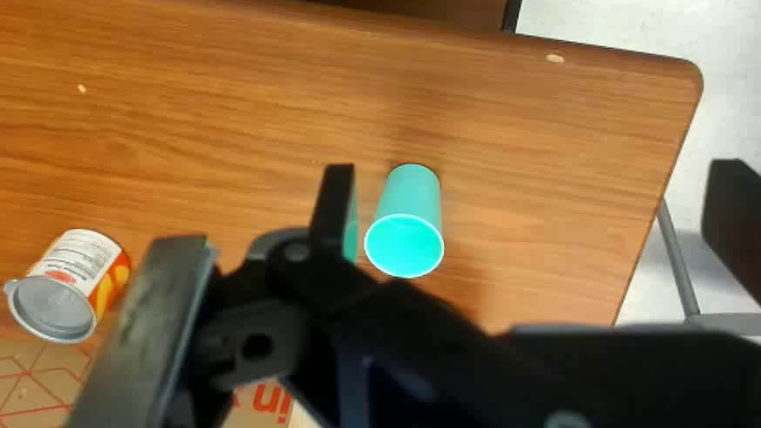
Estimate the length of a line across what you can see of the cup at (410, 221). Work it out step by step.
Actual span ≈ 4.3 cm
Opposite edges: (372, 221), (442, 221)
Span in the image = 442 − 372 = 70 px
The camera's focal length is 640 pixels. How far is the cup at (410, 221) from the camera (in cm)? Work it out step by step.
Distance from the camera = focal length × actual span / span in the image = 640 × 4.3 / 70 = 39.3 cm
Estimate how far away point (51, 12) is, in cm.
42.0
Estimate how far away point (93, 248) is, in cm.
48.7
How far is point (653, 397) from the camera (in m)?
0.09
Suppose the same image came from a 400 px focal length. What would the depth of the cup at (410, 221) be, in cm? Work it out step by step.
Distance from the camera = focal length × actual span / span in the image = 400 × 4.3 / 70 = 24.6 cm
